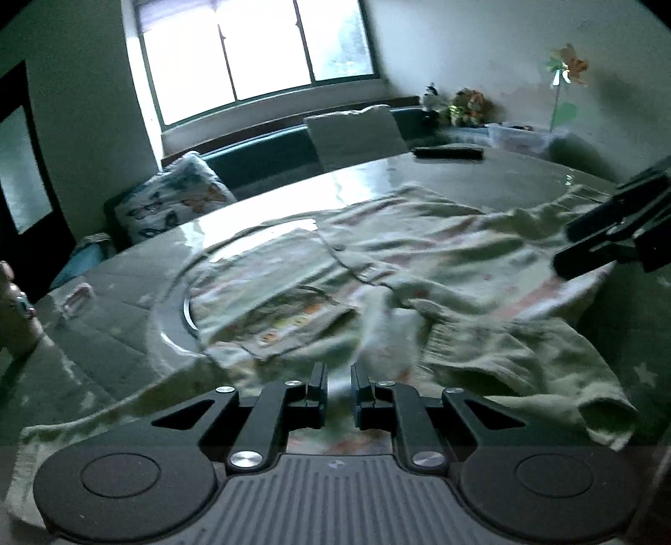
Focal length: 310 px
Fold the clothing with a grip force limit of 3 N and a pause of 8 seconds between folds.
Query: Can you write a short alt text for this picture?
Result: A black two-jawed gripper faces a rumpled pale patterned cloth item spread on a table in a dim room with a bright window.
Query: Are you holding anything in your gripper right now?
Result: No, my gripper's jaws are slightly apart with nothing held between them.
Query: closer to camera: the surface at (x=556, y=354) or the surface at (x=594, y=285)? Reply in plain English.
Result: In the depth comparison of the surface at (x=556, y=354) and the surface at (x=594, y=285), the closer one is the surface at (x=556, y=354).
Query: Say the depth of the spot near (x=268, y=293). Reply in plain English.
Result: The scene depth at the spot near (x=268, y=293) is 28.7 cm.
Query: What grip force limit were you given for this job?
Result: 3 N
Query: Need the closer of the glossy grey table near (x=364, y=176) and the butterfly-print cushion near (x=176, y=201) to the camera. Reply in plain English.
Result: From the camera's viewpoint, the closer of the glossy grey table near (x=364, y=176) and the butterfly-print cushion near (x=176, y=201) is the glossy grey table.
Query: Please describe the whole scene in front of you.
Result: A pale, patterned cloth item lies rumpled on a shiny table, with my gripper in front of it and part of another dark gripper at the right. Behind the table are a teal seat with cushions, some small plush-like toys and a pinwheel. A bright window lights the otherwise dim room.
